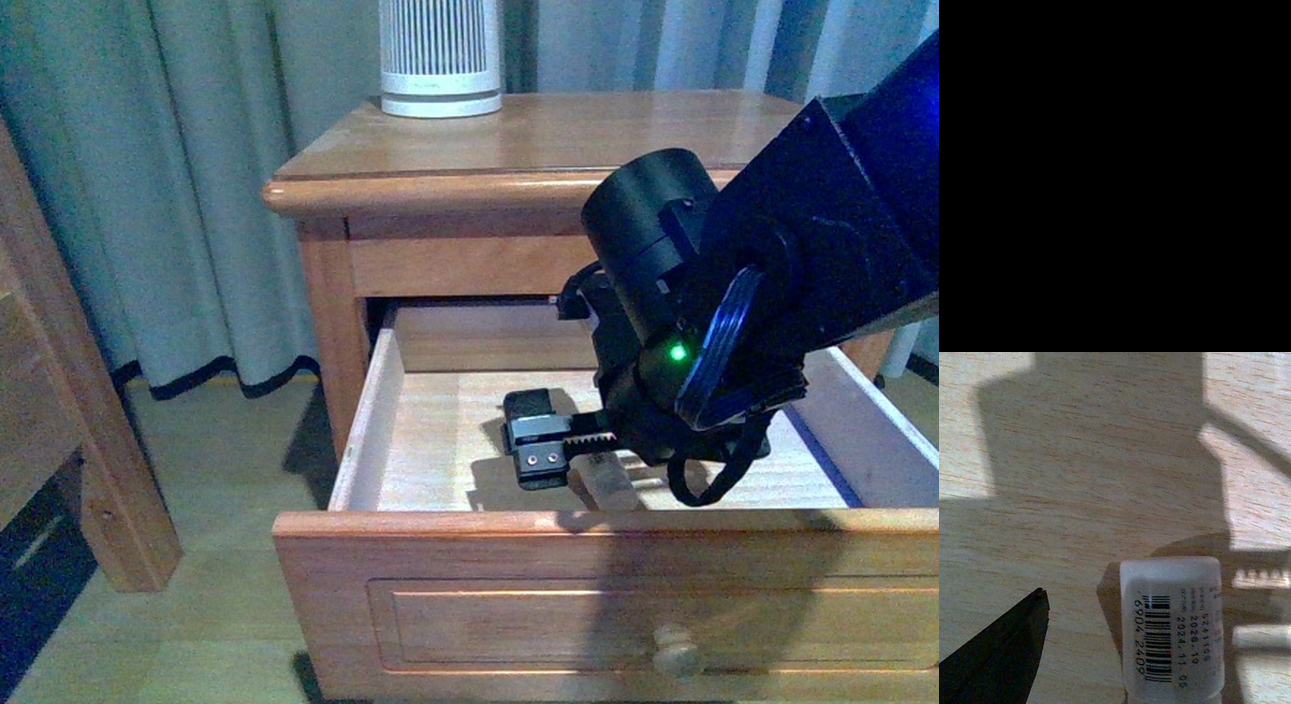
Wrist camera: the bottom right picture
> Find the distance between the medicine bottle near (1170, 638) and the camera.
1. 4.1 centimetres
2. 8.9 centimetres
2.
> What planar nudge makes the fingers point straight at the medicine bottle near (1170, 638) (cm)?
left by 0.5 centimetres, then down by 0.0 centimetres
